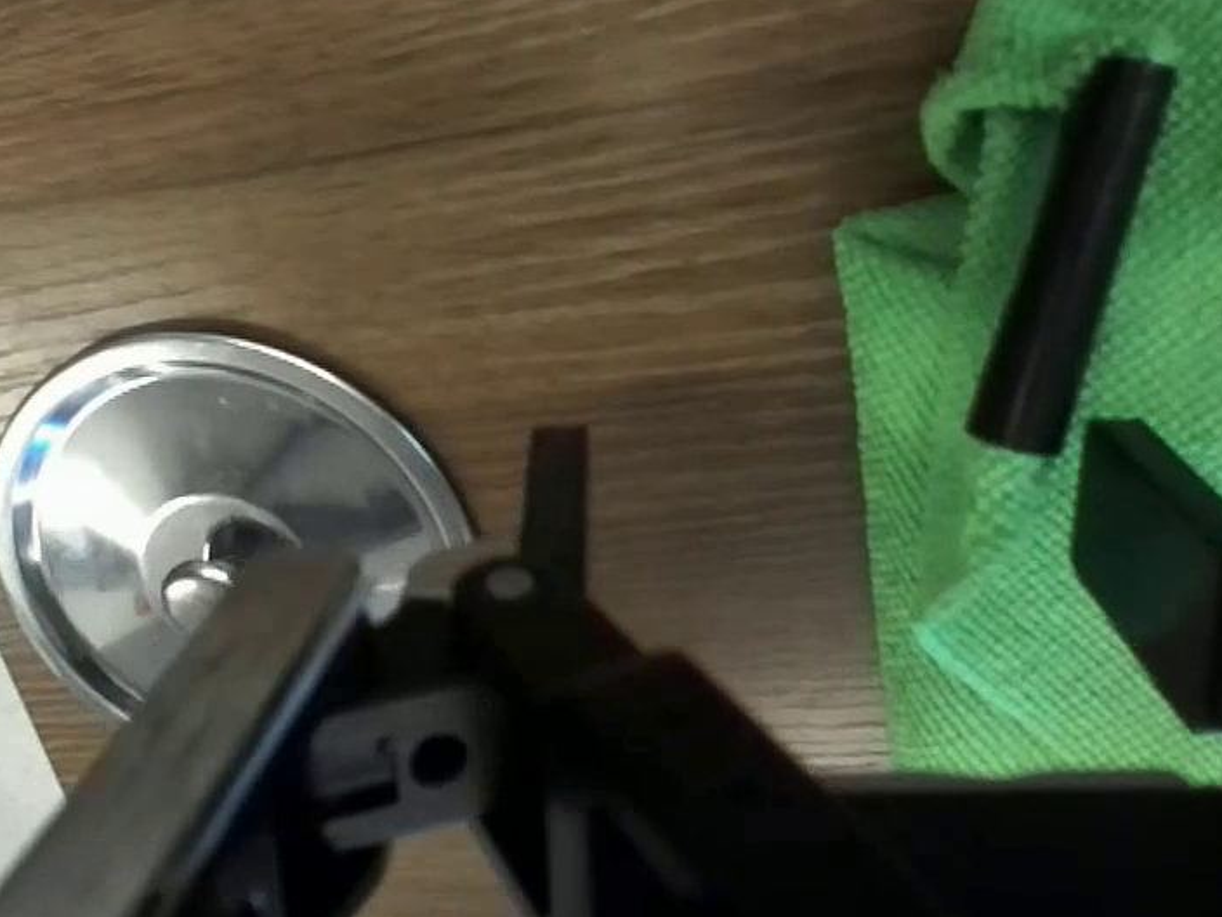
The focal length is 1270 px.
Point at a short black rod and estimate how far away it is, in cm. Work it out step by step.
Pixel: (1071, 250)
Edges: (1009, 449), (1132, 59)
Apparent size = √((1132 − 1009)² + (449 − 59)²) = 409 px
Real size ≈ 5.4 cm
Distance from the camera = focal length × real size / apparent size = 1270 × 5.4 / 409 = 16.8 cm
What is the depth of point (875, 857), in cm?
7.7
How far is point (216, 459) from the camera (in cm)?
24.4
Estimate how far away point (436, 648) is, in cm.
11.7
